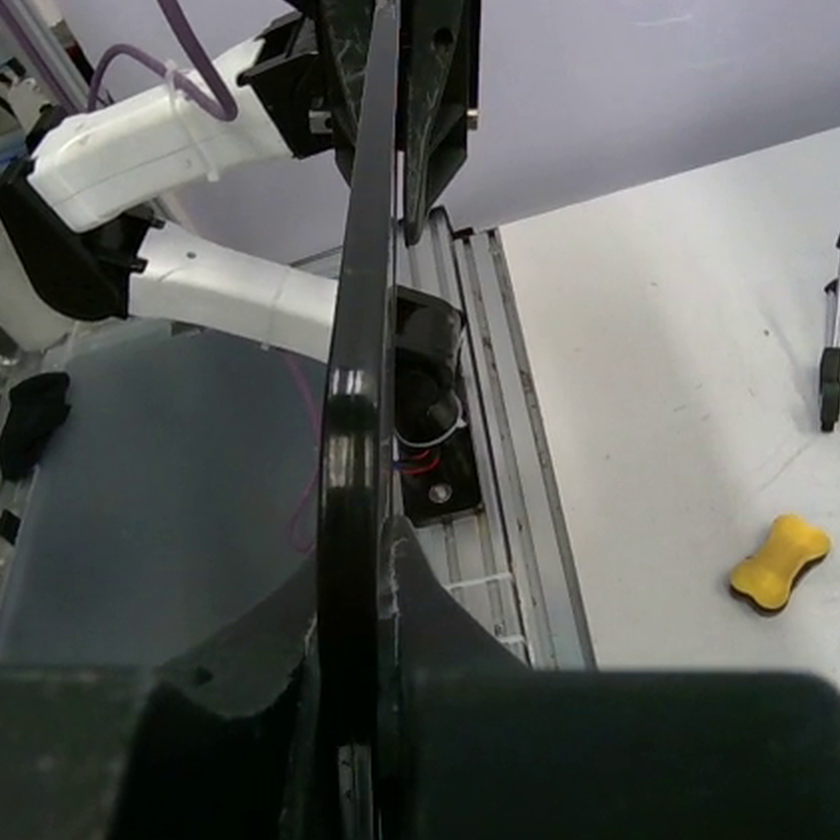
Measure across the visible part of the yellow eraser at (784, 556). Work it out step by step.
Actual size ≈ 7.0 cm
Edge pixels: (749, 600), (810, 525)
Size in pixels = sqrt((810 - 749)^2 + (600 - 525)^2) = 97 px
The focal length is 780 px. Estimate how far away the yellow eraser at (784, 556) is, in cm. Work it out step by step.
Distance = focal length * actual size / size in pixels = 780 * 7.0 / 97 = 56.3 cm
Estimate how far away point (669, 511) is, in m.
0.61
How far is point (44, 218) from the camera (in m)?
0.52
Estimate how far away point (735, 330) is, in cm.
69.8
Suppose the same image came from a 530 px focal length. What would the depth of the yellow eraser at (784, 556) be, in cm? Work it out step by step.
Distance = focal length * actual size / size in pixels = 530 * 7.0 / 97 = 38.2 cm
